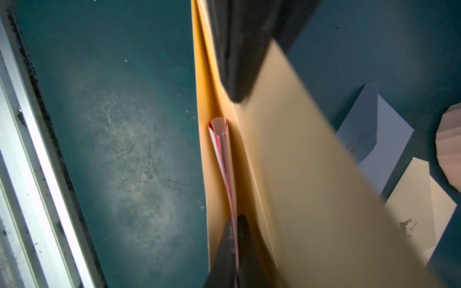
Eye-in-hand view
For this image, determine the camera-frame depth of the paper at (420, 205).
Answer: 24.0cm.
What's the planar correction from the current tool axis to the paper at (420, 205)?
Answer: Right: 28.0cm, then down: 10.7cm.
